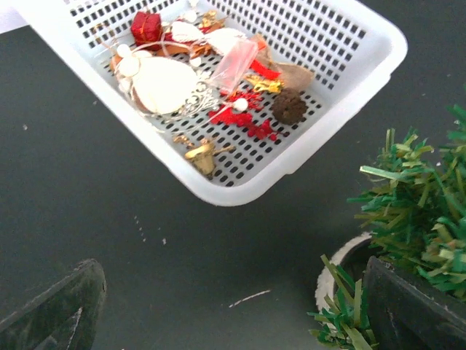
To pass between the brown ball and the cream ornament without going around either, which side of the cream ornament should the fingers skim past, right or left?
Right.
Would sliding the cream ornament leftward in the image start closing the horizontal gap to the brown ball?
No.
